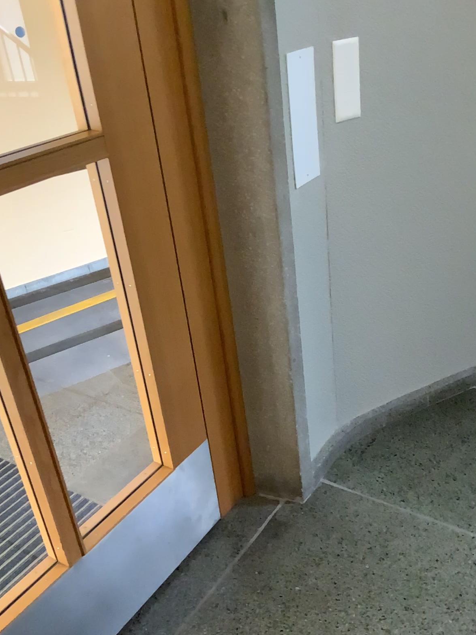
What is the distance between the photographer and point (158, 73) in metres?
1.45

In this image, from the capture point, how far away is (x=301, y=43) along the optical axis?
5.33ft

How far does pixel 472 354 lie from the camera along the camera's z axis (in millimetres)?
2466

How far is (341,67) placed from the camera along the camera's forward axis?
174cm

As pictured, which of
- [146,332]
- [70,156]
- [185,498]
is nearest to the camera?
[70,156]

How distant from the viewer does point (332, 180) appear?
1.85 m

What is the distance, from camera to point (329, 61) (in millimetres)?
1693

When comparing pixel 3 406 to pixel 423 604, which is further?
pixel 423 604

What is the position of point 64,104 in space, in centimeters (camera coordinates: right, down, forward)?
(-36, -44, 135)

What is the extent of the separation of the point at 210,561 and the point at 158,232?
3.20 ft

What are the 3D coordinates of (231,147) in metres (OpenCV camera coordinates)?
(-0.02, -0.41, 1.56)

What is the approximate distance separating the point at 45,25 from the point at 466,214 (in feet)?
4.84

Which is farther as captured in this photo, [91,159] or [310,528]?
[310,528]

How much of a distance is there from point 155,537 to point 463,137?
1.52m

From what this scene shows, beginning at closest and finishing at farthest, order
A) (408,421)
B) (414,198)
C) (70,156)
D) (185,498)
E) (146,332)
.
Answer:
(70,156), (146,332), (185,498), (414,198), (408,421)

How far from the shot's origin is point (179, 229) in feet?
5.27

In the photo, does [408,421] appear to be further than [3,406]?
Yes

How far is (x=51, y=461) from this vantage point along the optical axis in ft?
4.65

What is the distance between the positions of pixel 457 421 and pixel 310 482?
0.63 meters

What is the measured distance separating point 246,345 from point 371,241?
0.54 meters

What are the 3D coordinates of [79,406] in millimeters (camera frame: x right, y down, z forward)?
(-651, 364, 2670)

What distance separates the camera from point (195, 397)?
182 centimetres

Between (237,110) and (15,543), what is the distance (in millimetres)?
1478
